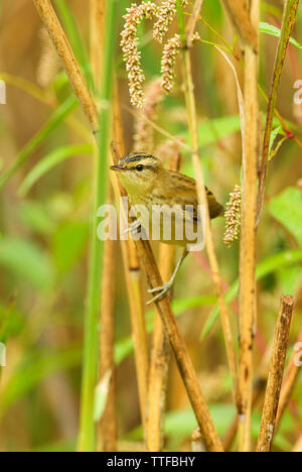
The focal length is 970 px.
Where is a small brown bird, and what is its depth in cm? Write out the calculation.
Location: (162, 203)
Edge pixels: (138, 152), (186, 253)
Span in pixels = √((186 − 138)² + (253 − 152)²) = 112 px
Real span ≈ 8.8 cm
Distance from the camera = focal length × real span ÷ span in pixels = 970 × 8.8 ÷ 112 = 76.2 cm
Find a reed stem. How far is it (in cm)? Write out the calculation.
Location: (275, 374)
Edge pixels: (263, 451), (289, 296)
Span in pixels = √((289 − 263)² + (451 − 296)²) = 157 px
Real span ≈ 10.0 cm
Distance from the camera = focal length × real span ÷ span in pixels = 970 × 10.0 ÷ 157 = 61.8 cm
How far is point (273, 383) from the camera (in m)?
0.619
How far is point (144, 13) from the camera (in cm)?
60.2
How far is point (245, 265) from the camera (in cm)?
60.3
